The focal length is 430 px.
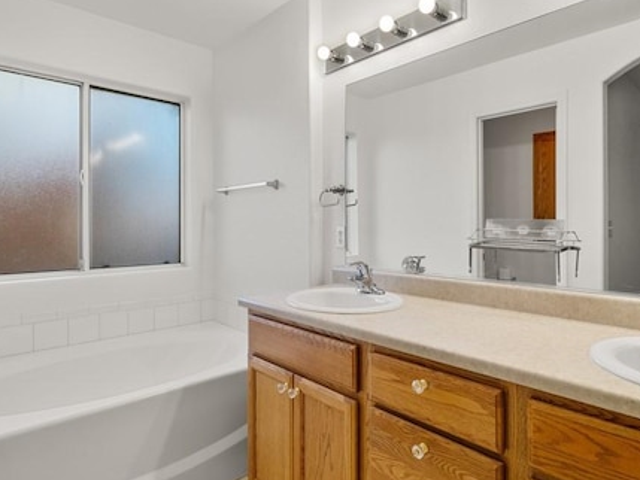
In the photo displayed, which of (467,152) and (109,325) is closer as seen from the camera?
(467,152)

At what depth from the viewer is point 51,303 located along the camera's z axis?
2523 millimetres

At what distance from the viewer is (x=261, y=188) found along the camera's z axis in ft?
8.54

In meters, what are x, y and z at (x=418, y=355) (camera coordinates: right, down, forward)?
(0.26, 0.30, 1.14)

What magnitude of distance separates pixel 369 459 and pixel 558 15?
154 cm

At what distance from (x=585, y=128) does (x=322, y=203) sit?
49.9 inches

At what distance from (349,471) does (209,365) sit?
153cm

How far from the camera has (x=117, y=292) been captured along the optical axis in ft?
8.99

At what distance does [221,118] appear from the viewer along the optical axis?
2.97 m

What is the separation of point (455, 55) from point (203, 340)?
7.09 ft

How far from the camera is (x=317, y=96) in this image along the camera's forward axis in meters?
2.25

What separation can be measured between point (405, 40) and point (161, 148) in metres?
1.86

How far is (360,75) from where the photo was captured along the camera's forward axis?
6.90ft

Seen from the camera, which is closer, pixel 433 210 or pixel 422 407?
pixel 422 407

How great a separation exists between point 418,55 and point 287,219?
1.08m

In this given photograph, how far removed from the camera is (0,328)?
2.38m

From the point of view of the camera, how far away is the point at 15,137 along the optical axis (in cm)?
250

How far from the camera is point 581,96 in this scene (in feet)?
4.49

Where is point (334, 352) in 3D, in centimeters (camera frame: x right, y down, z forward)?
(5, 36, 141)

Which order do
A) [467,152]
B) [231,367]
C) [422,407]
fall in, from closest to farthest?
1. [422,407]
2. [467,152]
3. [231,367]

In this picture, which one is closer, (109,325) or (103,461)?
(103,461)

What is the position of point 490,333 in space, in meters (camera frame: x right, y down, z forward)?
(0.48, 0.26, 1.21)

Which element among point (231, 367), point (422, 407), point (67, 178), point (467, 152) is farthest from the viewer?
point (67, 178)
